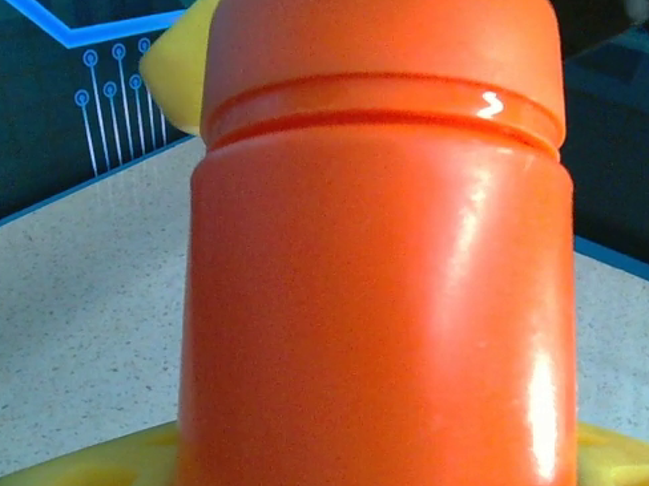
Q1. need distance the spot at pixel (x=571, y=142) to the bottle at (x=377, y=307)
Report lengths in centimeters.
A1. 64.3

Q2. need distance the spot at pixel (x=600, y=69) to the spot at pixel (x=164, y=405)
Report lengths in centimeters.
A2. 55.5

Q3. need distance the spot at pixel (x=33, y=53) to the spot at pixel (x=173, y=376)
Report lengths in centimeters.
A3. 34.5

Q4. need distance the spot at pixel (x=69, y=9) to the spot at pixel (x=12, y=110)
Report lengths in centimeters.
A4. 11.4

